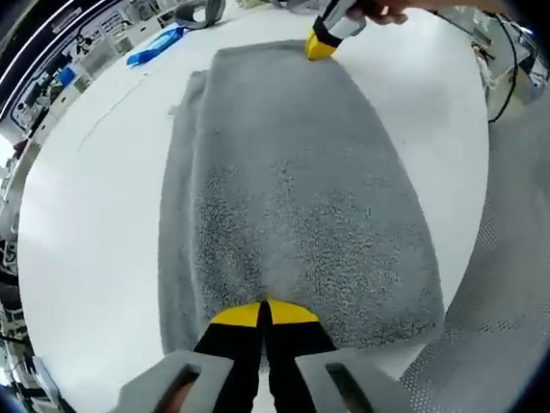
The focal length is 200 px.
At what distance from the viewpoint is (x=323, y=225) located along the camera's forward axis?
0.120 meters

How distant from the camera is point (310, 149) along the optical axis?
0.470ft

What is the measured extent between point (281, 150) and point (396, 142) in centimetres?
10.6

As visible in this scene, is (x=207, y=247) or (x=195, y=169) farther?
(x=195, y=169)

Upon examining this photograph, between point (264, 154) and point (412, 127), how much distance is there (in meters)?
0.153

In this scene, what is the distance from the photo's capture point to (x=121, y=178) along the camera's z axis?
0.186m

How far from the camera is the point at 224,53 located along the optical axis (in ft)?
0.761

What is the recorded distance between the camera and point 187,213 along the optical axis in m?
0.143

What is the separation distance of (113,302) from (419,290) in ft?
0.816

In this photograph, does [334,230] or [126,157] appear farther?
[126,157]

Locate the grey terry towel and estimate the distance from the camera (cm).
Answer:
[289, 187], 13.4 cm

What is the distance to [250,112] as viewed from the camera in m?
0.167

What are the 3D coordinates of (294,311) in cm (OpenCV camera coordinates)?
(1.0, 5.2, 9.1)

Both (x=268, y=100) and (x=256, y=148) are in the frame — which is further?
(x=268, y=100)

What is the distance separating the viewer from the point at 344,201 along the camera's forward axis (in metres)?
0.125

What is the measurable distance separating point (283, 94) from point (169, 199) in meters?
0.139

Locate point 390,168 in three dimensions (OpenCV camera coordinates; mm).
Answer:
(84, -27, 129)

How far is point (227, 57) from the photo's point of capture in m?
0.224
